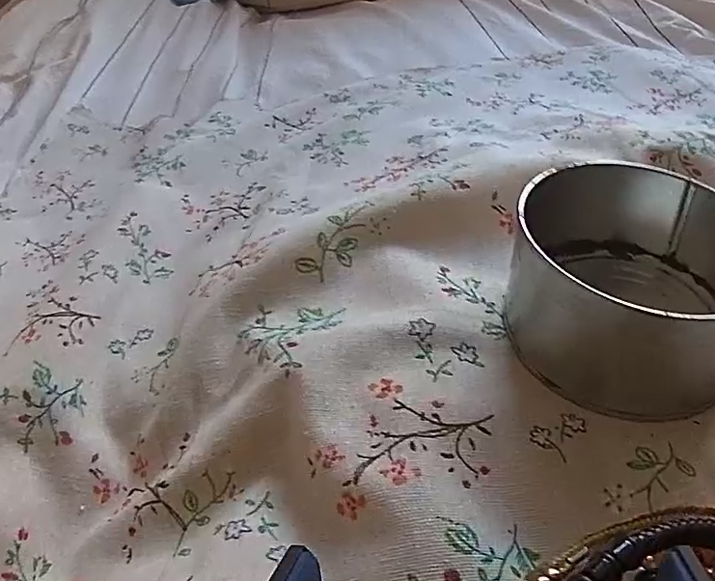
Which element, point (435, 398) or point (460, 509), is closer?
point (460, 509)

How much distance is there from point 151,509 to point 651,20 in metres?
0.666

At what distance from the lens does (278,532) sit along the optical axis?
6.98 inches

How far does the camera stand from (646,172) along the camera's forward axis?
0.226 m

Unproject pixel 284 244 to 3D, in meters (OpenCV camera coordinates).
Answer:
(-0.034, -0.021, 0.270)

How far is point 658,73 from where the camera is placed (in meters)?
0.416

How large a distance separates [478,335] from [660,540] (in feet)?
0.385

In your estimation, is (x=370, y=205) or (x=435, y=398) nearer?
(x=435, y=398)

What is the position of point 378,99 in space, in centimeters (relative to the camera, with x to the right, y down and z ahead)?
(1.1, -14.6, 44.2)

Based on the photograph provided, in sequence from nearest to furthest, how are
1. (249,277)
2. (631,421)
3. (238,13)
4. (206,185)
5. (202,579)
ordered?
(202,579) < (631,421) < (249,277) < (206,185) < (238,13)

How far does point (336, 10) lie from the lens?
0.763m

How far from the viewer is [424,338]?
21.8 centimetres

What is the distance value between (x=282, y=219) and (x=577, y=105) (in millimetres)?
231

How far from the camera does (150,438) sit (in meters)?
0.234

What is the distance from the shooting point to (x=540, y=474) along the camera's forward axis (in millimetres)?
171

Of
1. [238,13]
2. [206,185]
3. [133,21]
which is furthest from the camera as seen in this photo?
[238,13]

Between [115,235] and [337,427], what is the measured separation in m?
0.205

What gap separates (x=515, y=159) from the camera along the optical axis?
28.9 cm

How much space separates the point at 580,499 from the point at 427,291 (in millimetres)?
104

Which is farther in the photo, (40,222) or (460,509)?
(40,222)

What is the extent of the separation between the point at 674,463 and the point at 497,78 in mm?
388

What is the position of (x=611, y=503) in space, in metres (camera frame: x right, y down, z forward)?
(0.077, 0.064, 0.161)

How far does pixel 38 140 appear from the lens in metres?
0.494
